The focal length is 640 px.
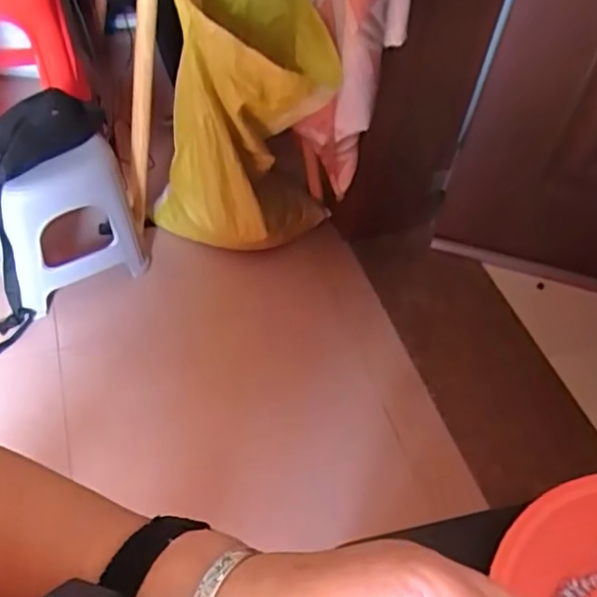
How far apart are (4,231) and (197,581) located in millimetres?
1114

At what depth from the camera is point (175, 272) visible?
56.85 inches

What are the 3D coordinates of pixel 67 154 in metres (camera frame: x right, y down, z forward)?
(-0.445, -0.276, 1.202)

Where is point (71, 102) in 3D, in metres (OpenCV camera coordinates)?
(-0.441, -0.379, 1.212)

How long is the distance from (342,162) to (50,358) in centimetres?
74.3

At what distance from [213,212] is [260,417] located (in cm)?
46.4

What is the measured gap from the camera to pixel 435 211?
1579 mm

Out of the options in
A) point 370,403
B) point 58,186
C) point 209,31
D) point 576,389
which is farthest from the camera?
point 576,389

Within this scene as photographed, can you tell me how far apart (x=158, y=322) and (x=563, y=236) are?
92.5cm

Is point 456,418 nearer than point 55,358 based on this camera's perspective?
No

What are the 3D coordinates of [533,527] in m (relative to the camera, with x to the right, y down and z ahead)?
(0.118, 0.117, 0.337)

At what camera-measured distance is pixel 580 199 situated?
55.61 inches

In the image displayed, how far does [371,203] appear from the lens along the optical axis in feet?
5.18

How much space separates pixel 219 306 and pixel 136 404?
278mm

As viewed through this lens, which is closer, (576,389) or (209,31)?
(209,31)

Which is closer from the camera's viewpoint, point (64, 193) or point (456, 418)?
point (64, 193)

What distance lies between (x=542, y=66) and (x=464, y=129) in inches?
8.14

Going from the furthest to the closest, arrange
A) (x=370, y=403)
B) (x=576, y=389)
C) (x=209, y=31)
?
(x=576, y=389), (x=370, y=403), (x=209, y=31)

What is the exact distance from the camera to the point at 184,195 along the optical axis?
1423mm

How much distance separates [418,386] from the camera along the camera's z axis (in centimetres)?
131.1

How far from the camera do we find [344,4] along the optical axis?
1.10 m

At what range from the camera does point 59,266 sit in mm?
1308

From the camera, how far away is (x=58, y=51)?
4.859 ft
